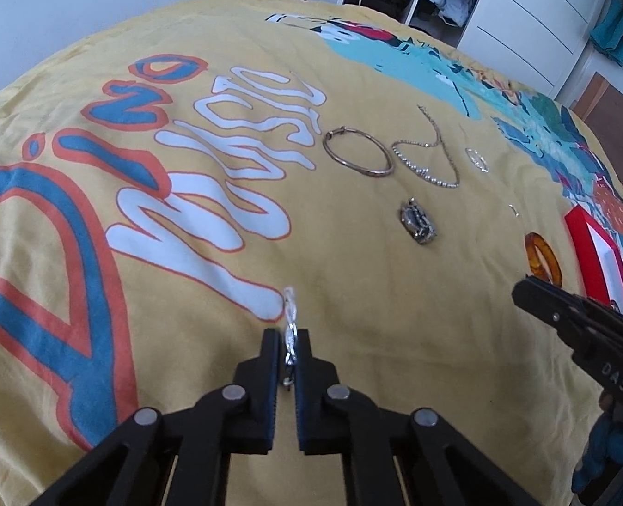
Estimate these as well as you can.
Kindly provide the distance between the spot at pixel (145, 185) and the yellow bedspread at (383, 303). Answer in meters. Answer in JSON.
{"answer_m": 0.158}
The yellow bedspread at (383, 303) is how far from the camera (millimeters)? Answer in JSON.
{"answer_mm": 156}
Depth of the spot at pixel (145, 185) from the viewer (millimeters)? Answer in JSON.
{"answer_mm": 148}
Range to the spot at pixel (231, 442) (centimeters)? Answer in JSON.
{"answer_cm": 6.1}
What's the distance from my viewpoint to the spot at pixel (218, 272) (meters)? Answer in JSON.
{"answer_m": 0.134}
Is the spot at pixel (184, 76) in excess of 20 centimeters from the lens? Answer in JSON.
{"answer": true}
